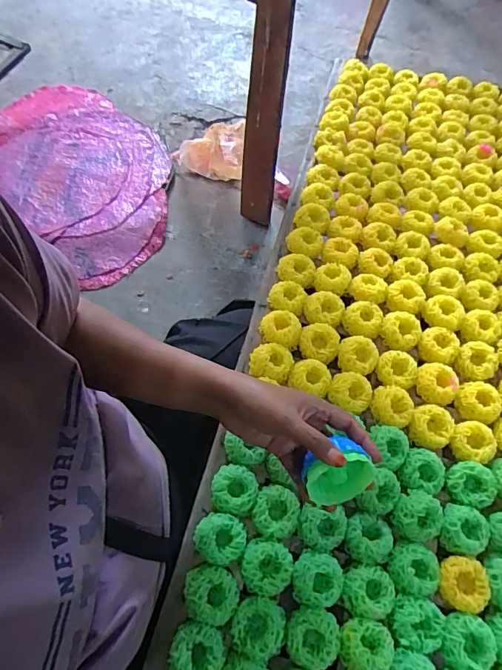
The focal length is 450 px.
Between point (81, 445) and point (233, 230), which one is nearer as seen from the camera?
point (81, 445)

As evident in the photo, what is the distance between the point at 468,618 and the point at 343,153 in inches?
26.63

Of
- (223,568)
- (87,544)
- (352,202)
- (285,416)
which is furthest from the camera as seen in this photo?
(352,202)

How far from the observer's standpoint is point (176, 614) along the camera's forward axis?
0.44 meters

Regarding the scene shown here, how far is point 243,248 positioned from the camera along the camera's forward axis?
3.183 feet

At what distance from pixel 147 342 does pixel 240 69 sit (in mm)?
1086

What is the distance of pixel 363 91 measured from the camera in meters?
0.88

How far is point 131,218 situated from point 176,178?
0.567ft

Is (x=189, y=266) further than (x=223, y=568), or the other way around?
(x=189, y=266)

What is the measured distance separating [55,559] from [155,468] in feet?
0.65

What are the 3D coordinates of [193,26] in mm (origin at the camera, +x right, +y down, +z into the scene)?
(-169, -910, 1334)

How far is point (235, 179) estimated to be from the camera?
102.9 cm

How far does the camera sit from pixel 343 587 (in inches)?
17.96

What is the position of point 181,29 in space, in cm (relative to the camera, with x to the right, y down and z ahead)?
(-20.6, -89.9, 132.9)

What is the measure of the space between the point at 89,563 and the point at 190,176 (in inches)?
35.99

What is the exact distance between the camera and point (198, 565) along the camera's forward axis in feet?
1.51

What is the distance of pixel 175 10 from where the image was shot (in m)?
1.37

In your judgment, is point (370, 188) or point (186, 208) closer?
point (370, 188)

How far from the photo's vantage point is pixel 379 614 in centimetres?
44.4

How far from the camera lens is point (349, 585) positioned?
0.46m

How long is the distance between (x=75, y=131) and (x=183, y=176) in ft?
0.96

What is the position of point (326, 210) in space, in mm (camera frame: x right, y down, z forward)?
(114, -189, 687)

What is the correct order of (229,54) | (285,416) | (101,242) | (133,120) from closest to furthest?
(285,416) < (101,242) < (133,120) < (229,54)
